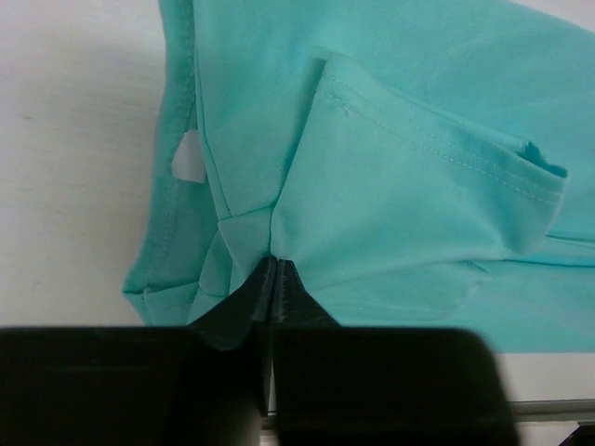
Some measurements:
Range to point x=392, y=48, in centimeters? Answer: Around 16 cm.
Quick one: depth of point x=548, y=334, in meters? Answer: Approximately 0.31 m.
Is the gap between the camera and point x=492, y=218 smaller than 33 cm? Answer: yes
